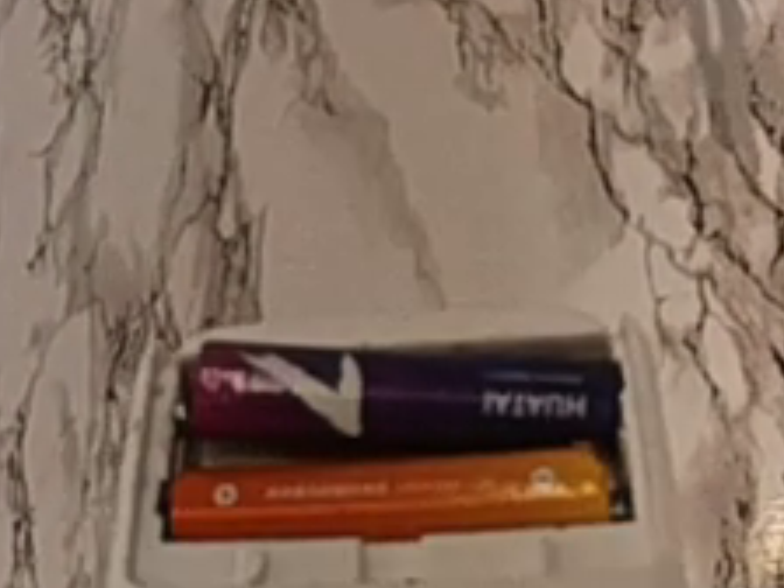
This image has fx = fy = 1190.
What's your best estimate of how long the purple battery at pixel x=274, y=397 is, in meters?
Roughly 0.044 m.
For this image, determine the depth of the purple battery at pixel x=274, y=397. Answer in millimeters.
Roughly 119 mm.
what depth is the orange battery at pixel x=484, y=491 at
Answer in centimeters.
Roughly 11.0 cm.
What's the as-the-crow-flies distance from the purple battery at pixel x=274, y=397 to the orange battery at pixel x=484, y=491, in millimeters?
Roughly 24 mm.
